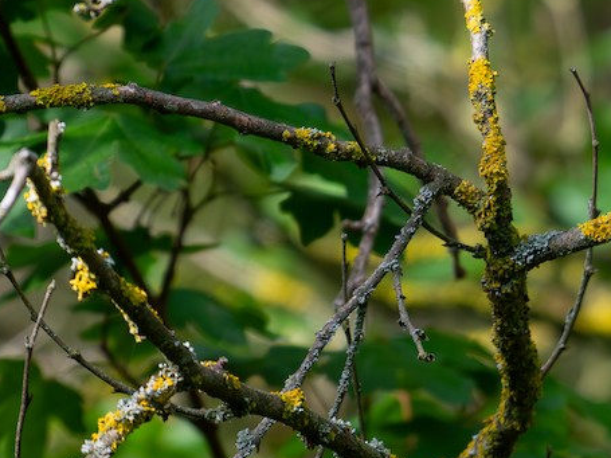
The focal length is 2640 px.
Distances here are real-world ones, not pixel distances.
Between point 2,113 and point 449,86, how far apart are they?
7818mm

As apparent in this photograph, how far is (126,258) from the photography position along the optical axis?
16.5ft

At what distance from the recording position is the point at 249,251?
428 inches

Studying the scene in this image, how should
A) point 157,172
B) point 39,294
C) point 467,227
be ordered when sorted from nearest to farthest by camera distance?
point 157,172
point 39,294
point 467,227

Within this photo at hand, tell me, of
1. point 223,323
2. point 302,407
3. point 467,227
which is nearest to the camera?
point 302,407

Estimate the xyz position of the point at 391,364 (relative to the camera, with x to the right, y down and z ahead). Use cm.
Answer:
(17, 27, 518)

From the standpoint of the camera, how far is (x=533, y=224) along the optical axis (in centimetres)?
1057

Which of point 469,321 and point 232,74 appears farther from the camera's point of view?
point 469,321

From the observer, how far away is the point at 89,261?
297cm

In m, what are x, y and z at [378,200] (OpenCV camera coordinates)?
(0.14, -0.05, 4.96)

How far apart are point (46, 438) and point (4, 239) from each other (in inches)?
27.7

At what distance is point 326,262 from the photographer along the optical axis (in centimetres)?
1014

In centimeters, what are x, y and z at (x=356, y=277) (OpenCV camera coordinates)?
(10, 9, 495)

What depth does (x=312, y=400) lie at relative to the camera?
7615mm

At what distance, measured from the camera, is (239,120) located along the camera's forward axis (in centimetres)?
373

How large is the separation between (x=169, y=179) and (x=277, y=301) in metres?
6.34

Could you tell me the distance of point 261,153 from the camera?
193 inches

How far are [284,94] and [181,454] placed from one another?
5404mm

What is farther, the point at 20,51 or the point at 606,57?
the point at 606,57

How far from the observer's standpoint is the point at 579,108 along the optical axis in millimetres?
11768

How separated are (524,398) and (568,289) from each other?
6.64 metres

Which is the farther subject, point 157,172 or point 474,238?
point 474,238

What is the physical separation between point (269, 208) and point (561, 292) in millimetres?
1263
